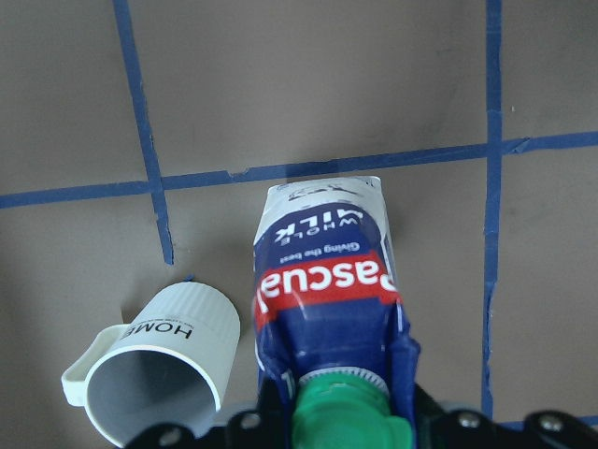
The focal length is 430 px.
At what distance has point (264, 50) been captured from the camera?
291mm

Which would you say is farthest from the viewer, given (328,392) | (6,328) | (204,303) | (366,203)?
(6,328)

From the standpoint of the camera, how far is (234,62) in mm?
294

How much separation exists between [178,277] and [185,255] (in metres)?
0.02

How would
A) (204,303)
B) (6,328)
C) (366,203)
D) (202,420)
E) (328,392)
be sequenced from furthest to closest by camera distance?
(6,328) > (204,303) > (202,420) > (366,203) > (328,392)

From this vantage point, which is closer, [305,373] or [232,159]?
[305,373]

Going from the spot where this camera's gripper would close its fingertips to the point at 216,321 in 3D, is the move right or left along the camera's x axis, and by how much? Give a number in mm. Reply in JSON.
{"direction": "left", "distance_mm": 73}

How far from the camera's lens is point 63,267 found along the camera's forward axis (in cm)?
34.2

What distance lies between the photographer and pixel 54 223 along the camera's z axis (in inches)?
13.03

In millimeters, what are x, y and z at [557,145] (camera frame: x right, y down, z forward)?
(178, -54, 302)

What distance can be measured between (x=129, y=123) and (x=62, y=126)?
0.05 metres

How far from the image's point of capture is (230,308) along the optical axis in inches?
13.30

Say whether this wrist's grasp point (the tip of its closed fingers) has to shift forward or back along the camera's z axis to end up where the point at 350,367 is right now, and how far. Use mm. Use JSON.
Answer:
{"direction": "back", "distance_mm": 27}

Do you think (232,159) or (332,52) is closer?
(332,52)

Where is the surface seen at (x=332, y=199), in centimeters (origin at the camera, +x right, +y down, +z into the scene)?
(1.2, -1.0, 18.7)

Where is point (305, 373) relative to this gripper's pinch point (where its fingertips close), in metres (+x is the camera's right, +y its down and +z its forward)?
(-0.011, -0.013, -0.026)

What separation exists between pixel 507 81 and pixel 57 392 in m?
0.44

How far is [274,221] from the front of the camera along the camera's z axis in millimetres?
194

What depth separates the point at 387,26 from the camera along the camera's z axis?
0.932ft

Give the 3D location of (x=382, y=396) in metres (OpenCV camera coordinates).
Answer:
(0.023, 0.051, 0.127)

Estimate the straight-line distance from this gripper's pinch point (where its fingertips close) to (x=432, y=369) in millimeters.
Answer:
227

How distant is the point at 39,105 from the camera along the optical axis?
1.003 ft

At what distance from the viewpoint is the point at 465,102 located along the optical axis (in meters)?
0.30

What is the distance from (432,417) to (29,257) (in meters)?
0.34

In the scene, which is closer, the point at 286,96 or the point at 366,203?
the point at 366,203

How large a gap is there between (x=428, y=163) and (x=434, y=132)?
0.02m

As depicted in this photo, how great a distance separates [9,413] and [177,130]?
305 mm
